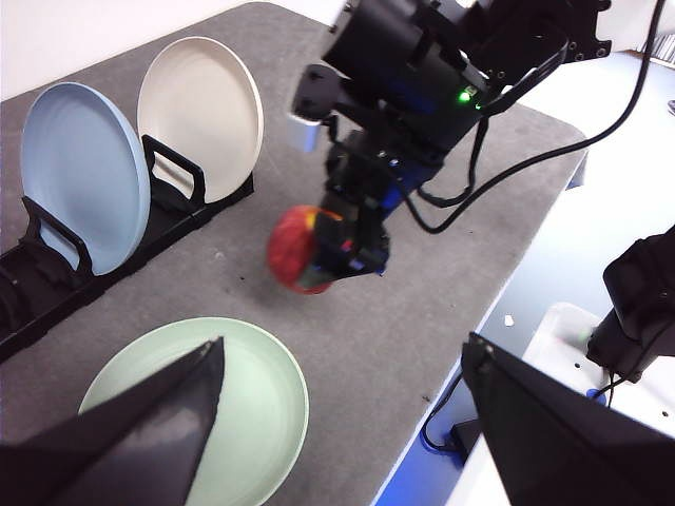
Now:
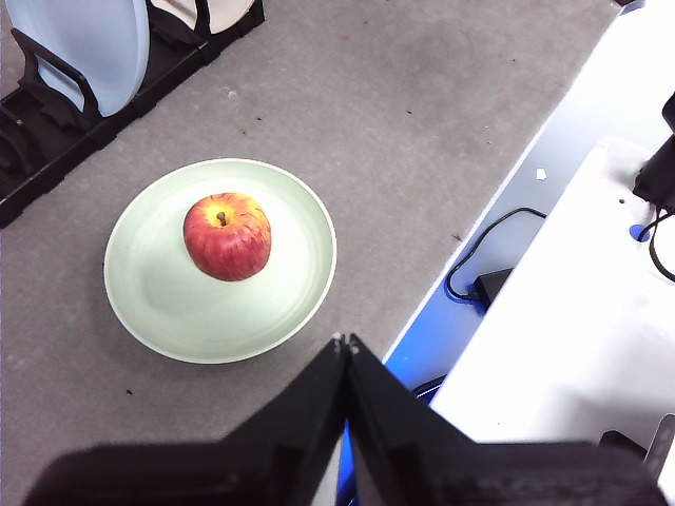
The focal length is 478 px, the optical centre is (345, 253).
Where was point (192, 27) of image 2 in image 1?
[188, 197]
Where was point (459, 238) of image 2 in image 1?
[428, 399]
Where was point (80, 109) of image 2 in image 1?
[74, 268]
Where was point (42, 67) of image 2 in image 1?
[44, 228]
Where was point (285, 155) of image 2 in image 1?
[264, 313]
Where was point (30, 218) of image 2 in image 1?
[7, 373]
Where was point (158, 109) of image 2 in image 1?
[148, 267]
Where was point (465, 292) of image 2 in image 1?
[442, 442]
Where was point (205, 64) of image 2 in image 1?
[196, 228]
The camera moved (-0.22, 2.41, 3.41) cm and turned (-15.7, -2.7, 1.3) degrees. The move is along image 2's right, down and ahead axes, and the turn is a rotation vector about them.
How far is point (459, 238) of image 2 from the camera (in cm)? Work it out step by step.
Same point in image 1: (428, 399)
Lens distortion: small
Corrected for the turn = (428, 399) rotated by (15.7, 2.7, -1.3) degrees = (449, 262)
Shift in y = 262 − 238 = 24 px
Pixels from centre = 262 − 253 = 9 px
Depth = (focal length × move down − pixels from centre × move ahead) ÷ shift = (478 × 2.41 − 9 × 3.41) ÷ 24 = (1151.98 − 30.69) ÷ 24 = 1121.29 ÷ 24 = 46.7 cm
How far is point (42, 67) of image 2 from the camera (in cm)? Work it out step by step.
Same point in image 1: (44, 228)
Lens distortion: small
Corrected for the turn = (44, 228) rotated by (15.7, 2.7, -1.3) degrees = (58, 101)
Shift in y = 101 − 67 = 34 px
Pixels from centre = 101 − 253 = -152 px
Depth = (focal length × move down − pixels from centre × move ahead) ÷ shift = (478 × 2.41 − (-152) × 3.41) ÷ 34 = (1151.98 − (-518.32)) ÷ 34 = 1670.3 ÷ 34 = 49.1 cm
